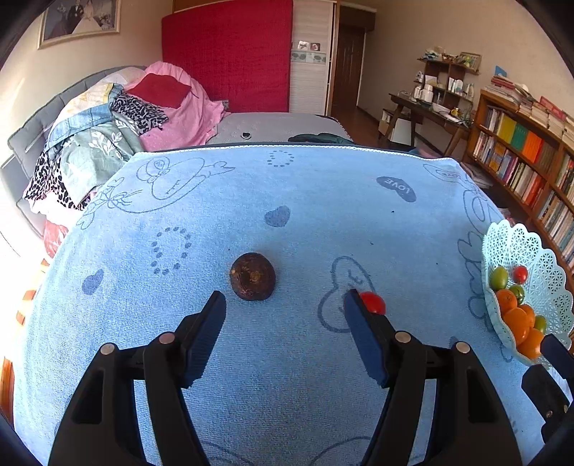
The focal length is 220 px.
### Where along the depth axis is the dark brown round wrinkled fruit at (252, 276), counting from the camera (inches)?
7.1 inches

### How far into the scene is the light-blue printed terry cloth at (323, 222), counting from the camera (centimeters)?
26.3 centimeters

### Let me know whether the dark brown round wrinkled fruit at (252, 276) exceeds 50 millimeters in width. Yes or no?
no

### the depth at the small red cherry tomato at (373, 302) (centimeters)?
16.5 centimeters

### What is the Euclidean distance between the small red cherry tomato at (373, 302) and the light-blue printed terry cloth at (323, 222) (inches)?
4.9 inches

